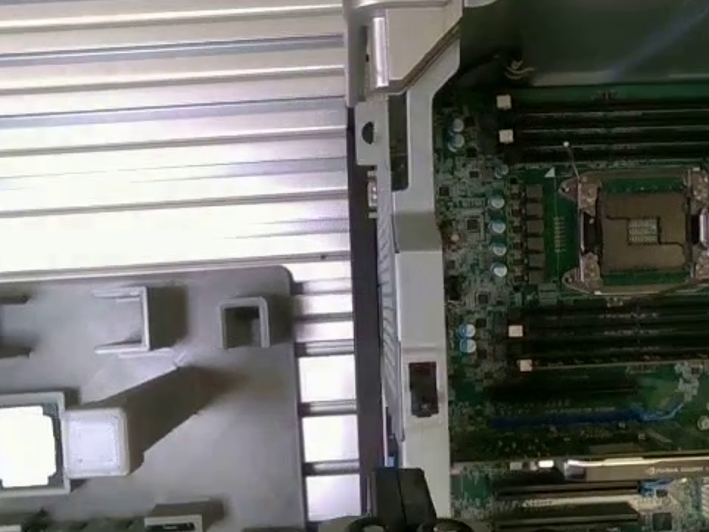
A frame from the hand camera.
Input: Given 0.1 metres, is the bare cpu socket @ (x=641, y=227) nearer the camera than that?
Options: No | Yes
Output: No
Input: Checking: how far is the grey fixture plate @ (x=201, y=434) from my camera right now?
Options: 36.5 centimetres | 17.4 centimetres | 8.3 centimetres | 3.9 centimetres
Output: 36.5 centimetres
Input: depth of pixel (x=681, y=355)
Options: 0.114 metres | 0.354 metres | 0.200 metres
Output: 0.354 metres
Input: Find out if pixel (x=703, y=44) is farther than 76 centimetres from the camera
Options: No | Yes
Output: No
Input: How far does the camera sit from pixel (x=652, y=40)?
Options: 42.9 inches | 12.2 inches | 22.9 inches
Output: 12.2 inches
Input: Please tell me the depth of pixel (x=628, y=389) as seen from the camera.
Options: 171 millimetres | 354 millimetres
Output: 354 millimetres
